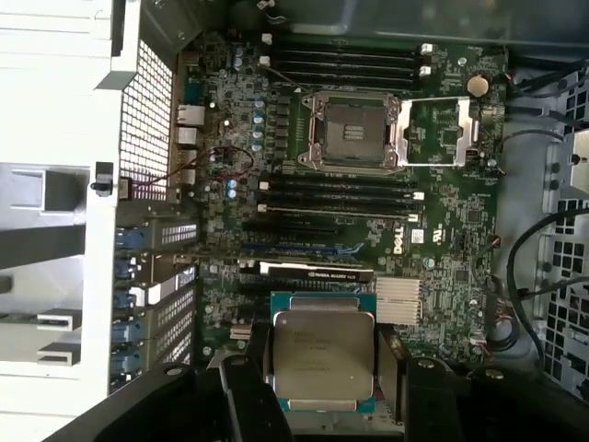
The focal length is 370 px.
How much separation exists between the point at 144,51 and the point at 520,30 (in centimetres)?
31.9

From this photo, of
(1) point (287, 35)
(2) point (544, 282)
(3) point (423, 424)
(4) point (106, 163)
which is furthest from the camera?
(2) point (544, 282)

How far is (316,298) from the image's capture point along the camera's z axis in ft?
0.519

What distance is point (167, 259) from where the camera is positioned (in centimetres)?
27.4

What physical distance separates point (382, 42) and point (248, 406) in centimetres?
35.3

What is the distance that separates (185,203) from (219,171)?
4.5cm

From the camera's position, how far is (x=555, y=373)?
343mm

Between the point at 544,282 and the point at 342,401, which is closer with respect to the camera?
the point at 342,401

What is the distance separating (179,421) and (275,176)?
0.875 feet

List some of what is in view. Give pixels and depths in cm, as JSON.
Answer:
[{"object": "cpu", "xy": [322, 354], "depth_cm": 15.5}, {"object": "heatsink", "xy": [398, 298], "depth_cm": 35.0}]

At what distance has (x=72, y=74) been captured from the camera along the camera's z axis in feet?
1.220

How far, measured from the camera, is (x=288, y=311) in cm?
15.6

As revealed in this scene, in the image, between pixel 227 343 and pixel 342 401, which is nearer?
pixel 342 401

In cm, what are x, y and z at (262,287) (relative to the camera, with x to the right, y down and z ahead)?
(-3.2, 6.1, 35.5)

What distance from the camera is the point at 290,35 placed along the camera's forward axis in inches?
13.60

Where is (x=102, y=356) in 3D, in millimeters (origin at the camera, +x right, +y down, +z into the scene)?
(-111, 76, 207)

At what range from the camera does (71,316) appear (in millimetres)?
354

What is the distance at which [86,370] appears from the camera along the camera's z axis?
0.679 feet
